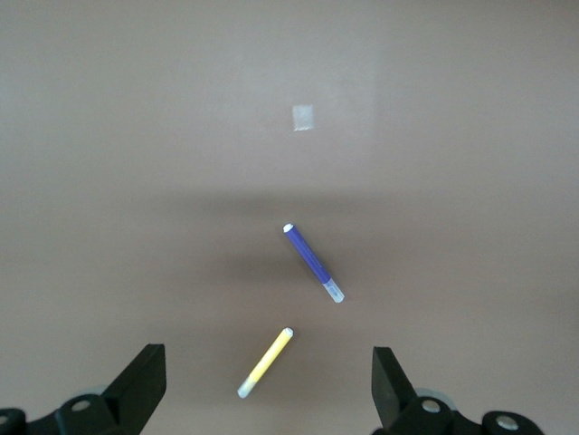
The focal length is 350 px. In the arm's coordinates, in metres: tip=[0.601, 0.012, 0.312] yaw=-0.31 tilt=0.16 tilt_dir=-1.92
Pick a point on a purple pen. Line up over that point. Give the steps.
Purple pen: pixel (290, 230)
Going straight down, the gripper lands at: (285, 209)
Offset right in the image ≈ 0.006 m
Offset up in the image ≈ -0.029 m
Image right, in the arm's axes = (cos(yaw), sin(yaw)) = (cos(-0.31), sin(-0.31)) = (0.952, -0.305)
Image up, in the arm's axes = (-sin(yaw), cos(yaw)) = (0.305, 0.952)
Move = offset right × image right + offset up × image up = 0.006 × (0.952, -0.305) + (-0.029) × (0.305, 0.952) = (-0.003, -0.029) m
Target = tip + move = (0.601, 0.012) + (-0.003, -0.029) = (0.598, -0.017) m
Distance to move = √((-0.003)² + (-0.029)²) = 0.029 m
Already lined up (within 0.02 m)? 0.029 ≥ 0.02, so no
